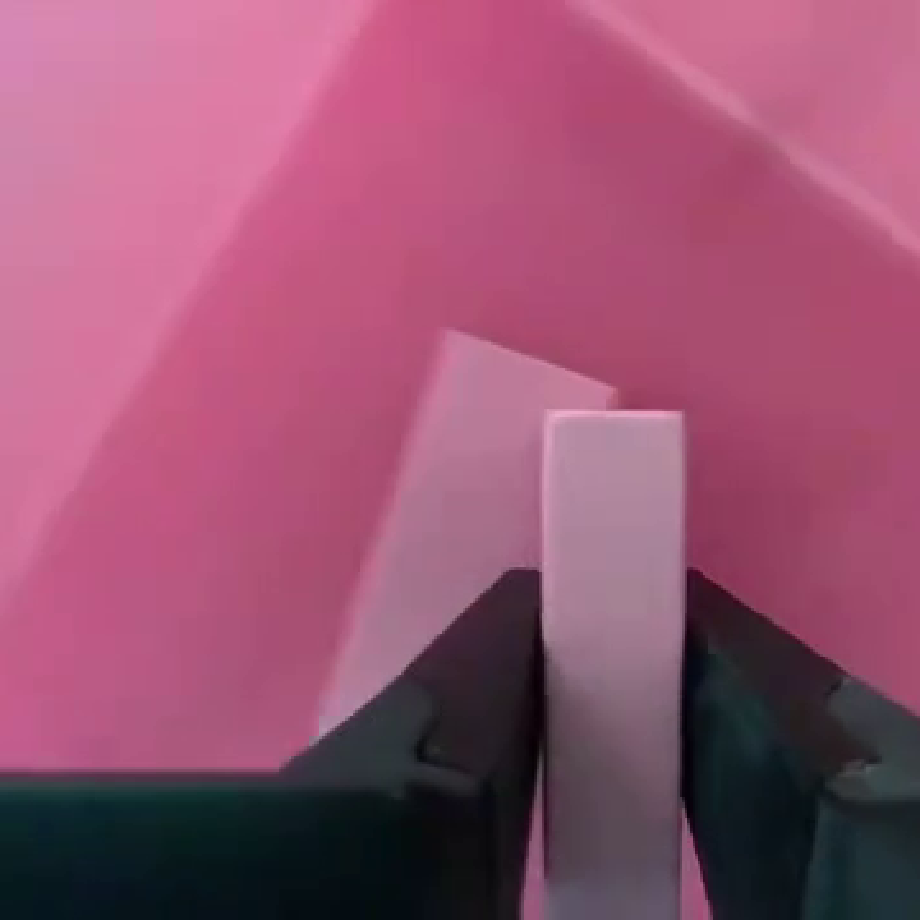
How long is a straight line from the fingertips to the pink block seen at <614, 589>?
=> 28mm
